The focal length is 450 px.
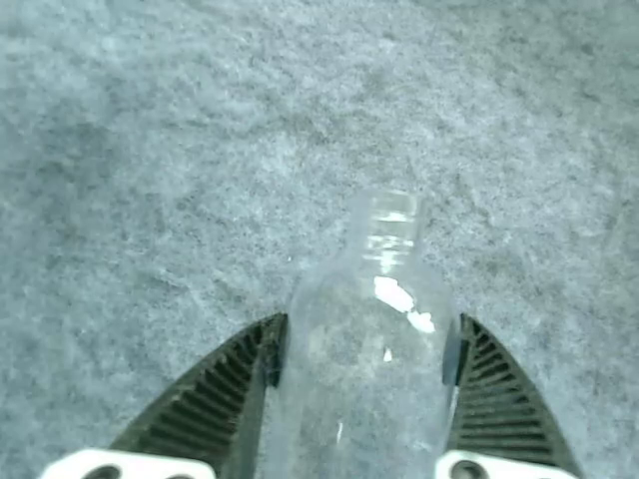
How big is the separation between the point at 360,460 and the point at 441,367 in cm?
3.3

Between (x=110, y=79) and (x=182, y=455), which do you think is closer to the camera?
(x=182, y=455)

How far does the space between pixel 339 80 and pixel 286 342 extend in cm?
12.0

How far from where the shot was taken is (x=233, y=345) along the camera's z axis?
106mm

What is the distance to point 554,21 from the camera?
0.217m

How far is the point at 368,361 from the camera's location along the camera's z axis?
0.381 ft

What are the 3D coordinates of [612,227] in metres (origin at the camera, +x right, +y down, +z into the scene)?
(0.111, -0.005, 0.179)

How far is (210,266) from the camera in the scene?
0.514 ft

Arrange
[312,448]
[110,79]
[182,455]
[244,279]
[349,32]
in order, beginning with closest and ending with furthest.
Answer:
[182,455], [312,448], [244,279], [110,79], [349,32]

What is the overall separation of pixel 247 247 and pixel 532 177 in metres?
0.118

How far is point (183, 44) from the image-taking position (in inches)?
7.45

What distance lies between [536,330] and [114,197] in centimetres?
15.8

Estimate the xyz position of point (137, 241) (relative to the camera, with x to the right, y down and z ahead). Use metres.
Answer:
(-0.067, 0.001, 0.157)

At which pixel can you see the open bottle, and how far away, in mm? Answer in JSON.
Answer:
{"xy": [384, 300], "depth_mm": 119}

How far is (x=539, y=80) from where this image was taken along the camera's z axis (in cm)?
20.3

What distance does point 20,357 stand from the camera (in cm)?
14.0

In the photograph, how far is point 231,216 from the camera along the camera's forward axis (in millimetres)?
164

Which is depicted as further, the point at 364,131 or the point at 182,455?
the point at 364,131
